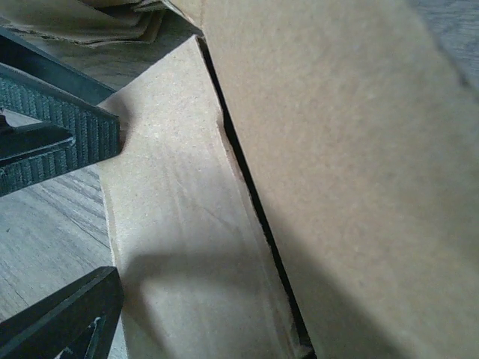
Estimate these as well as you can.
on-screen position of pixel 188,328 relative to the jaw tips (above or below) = below
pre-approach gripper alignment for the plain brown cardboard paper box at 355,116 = right by 2.2 cm; up by 5.8 cm
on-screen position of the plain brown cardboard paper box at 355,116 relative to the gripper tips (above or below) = above
